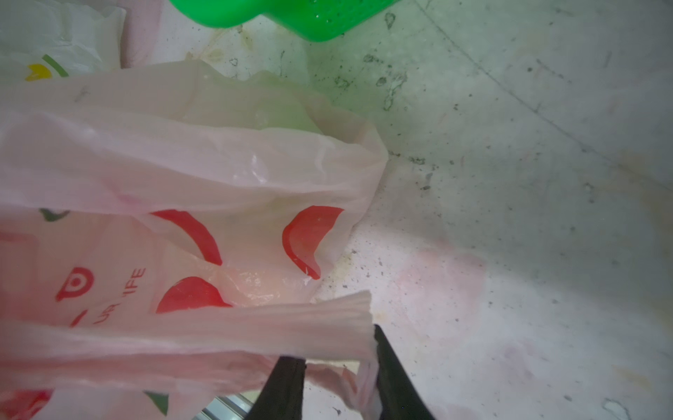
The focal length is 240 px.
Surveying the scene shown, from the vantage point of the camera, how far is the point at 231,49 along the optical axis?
0.233 meters

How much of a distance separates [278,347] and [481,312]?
0.137 m

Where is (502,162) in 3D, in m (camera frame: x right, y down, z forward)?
(0.103, -0.025, 0.144)

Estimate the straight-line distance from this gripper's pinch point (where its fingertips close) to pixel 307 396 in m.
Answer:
0.162

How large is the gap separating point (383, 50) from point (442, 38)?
3.9cm

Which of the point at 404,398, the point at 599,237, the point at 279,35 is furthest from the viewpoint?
the point at 279,35

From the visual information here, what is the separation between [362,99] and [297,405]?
0.569ft

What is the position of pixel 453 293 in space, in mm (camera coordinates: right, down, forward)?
(81, 55, 158)

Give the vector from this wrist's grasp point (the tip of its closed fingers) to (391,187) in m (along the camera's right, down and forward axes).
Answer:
(0.042, -0.063, 0.078)

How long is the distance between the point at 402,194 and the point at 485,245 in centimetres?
6.0

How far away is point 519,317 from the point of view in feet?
0.471

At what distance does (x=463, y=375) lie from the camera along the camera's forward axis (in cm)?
15.8

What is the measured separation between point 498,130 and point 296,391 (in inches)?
6.46

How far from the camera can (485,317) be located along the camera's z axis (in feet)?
0.496

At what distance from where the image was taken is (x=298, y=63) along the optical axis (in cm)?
20.1

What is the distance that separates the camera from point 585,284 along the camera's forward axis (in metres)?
0.130

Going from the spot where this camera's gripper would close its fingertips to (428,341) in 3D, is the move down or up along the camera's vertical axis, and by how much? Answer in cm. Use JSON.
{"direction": "down", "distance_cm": 3.9}

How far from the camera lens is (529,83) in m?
0.137

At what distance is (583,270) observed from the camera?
5.13 inches

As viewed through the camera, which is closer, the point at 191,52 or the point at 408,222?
the point at 408,222

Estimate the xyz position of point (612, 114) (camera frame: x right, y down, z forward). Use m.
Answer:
(0.146, -0.044, 0.123)

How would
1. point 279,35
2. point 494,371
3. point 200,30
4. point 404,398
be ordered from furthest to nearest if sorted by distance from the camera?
1. point 200,30
2. point 279,35
3. point 494,371
4. point 404,398

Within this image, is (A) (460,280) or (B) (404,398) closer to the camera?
(B) (404,398)

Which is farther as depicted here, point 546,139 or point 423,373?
point 423,373

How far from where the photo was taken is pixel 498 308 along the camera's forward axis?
148 millimetres

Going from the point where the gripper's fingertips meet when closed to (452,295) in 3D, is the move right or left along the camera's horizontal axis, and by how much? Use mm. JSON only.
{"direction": "right", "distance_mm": 80}

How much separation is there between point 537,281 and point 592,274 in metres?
0.024
